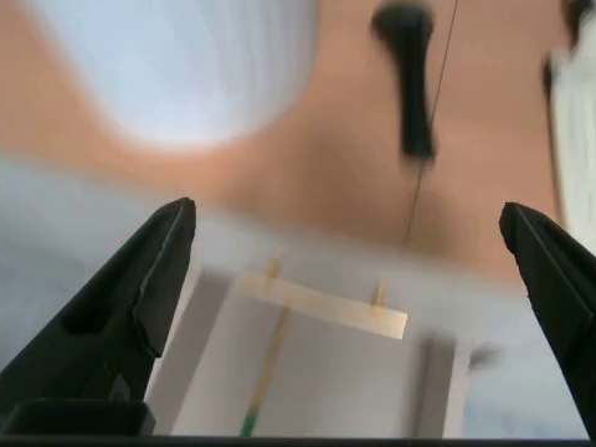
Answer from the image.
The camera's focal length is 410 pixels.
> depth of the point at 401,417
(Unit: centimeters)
57.6
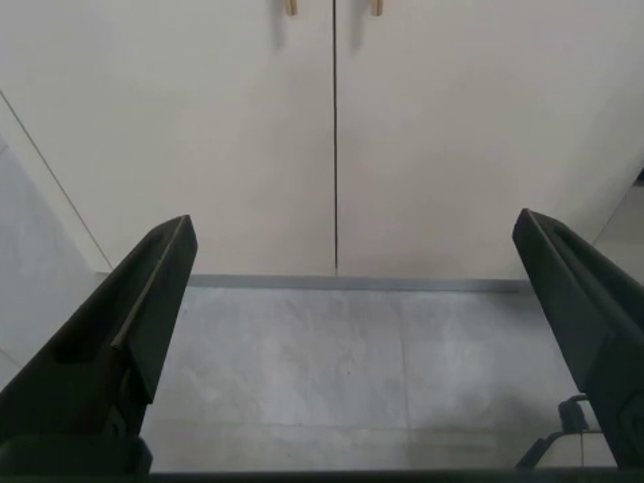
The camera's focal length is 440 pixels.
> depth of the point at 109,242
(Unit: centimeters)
69.7
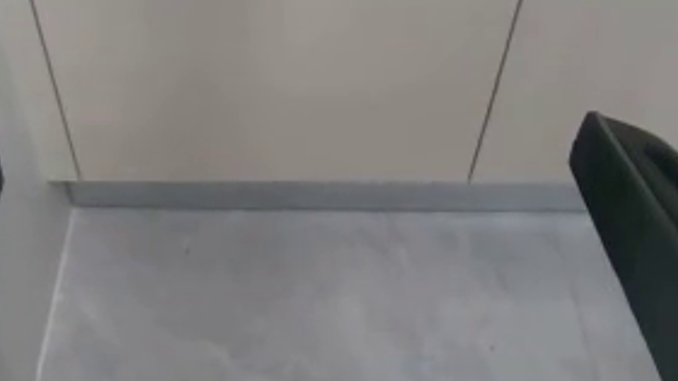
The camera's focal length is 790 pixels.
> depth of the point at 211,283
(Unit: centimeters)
82.2
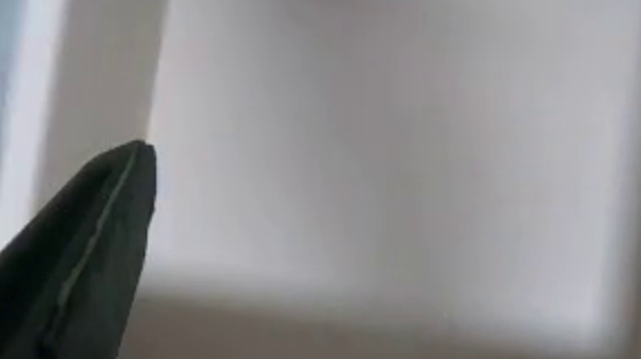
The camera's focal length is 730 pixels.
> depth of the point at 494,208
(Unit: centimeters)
46.0
